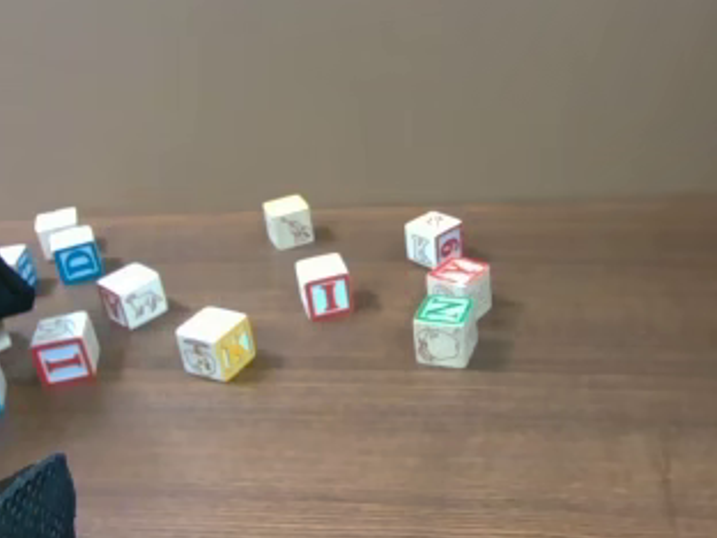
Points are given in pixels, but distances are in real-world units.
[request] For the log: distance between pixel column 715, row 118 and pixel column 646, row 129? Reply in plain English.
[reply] The segment joining pixel column 715, row 118 and pixel column 646, row 129 has a length of 2.1 inches.
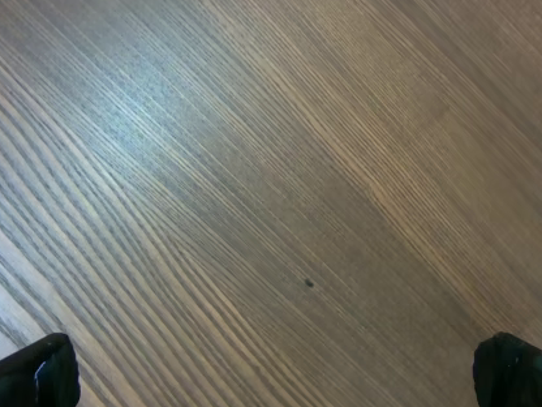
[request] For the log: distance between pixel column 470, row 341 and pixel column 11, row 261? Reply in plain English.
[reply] The segment joining pixel column 470, row 341 and pixel column 11, row 261 has a length of 12.5 inches.
